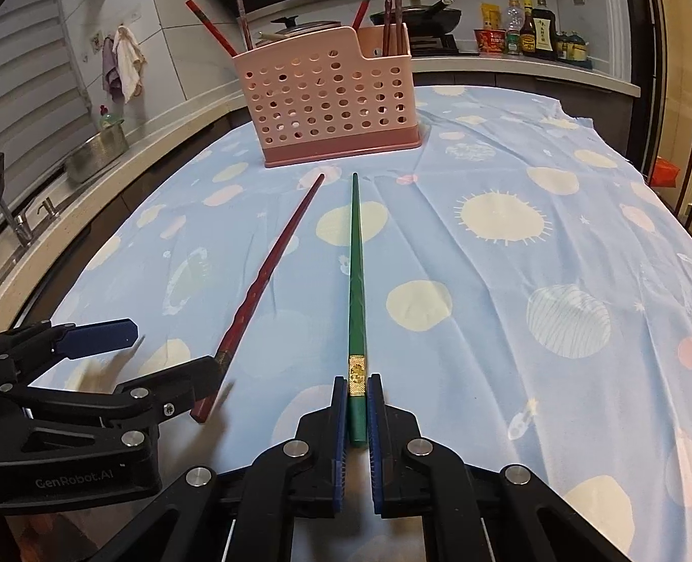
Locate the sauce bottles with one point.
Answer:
[530,31]

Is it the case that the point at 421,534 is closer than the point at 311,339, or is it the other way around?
the point at 421,534

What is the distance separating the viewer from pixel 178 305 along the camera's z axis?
0.200 metres

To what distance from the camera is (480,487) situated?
0.207 ft

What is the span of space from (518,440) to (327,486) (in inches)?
3.07

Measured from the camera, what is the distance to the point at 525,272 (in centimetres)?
15.7

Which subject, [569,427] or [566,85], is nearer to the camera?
[569,427]

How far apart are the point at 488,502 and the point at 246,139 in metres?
0.575

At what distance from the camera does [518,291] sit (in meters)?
0.149

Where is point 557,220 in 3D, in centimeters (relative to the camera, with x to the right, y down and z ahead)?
(15.0, -4.7, 18.6)

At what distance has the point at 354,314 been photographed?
153mm

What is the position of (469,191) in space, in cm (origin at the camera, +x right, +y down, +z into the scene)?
(9.6, -7.2, 22.9)

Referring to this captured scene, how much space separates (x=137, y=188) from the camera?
54.4 cm

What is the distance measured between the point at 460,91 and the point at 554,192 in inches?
15.70

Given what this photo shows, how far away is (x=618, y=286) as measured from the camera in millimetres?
134

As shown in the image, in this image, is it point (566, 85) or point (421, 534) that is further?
point (566, 85)

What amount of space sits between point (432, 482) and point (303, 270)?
15.2 centimetres

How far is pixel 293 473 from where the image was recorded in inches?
2.72
